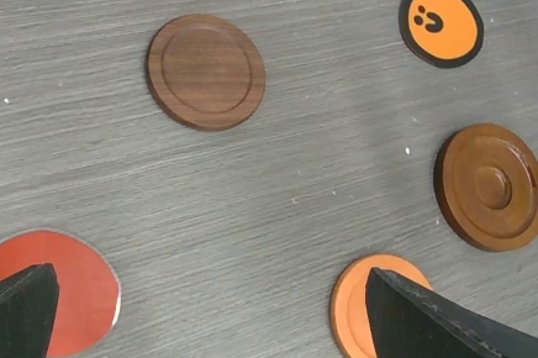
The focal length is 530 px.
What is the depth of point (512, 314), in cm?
43.6
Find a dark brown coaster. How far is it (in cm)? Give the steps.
Pixel: (490, 183)
Endpoints: (491, 125), (491, 249)
Size in the image = 249 - 125 = 124 px
Real size ≈ 10.7 cm
Depth = focal length × real size / size in the image = 530 × 10.7 / 124 = 45.7 cm
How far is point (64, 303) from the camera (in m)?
0.330
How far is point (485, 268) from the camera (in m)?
0.436
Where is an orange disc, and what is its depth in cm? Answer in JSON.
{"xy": [352, 331], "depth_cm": 38.2}
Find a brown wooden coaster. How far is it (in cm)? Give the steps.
Pixel: (206, 75)
Endpoints: (147, 72), (264, 72)
Size in the image = 264 - 147 = 117 px
Real size ≈ 8.8 cm
Depth = focal length × real size / size in the image = 530 × 8.8 / 117 = 39.9 cm
